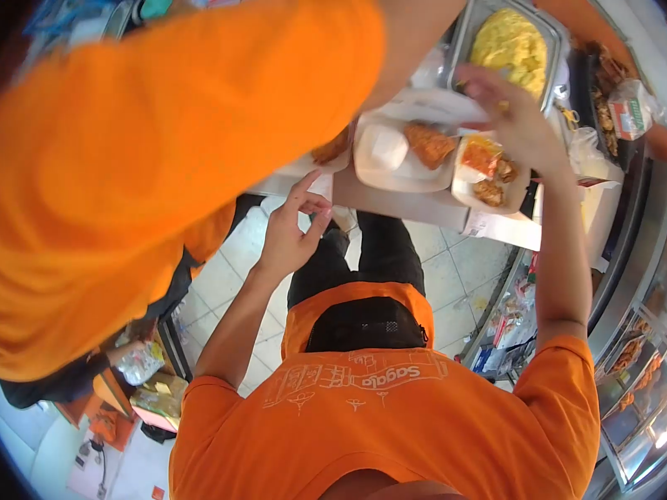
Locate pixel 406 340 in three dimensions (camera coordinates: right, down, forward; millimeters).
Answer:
(126, 159, 416)

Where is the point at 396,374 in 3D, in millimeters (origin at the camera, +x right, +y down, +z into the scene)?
(73, 148, 271)

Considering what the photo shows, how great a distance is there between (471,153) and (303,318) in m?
0.476

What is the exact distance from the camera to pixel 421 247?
1430 mm

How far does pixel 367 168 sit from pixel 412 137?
3.89 inches

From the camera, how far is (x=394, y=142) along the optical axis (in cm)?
40.6

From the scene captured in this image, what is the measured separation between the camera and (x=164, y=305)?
1.356ft

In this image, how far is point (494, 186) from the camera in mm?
455

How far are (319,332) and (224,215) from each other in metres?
0.309

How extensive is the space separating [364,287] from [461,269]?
1.139 metres

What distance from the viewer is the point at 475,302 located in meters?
1.556

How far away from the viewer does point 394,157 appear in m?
0.417

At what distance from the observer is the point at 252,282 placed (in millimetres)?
369

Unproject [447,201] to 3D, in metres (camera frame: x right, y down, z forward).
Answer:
(0.229, -0.098, 0.474)

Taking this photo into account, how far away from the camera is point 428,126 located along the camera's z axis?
42.4 centimetres

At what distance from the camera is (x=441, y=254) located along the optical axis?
4.709 ft

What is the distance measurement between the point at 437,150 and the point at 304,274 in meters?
0.476
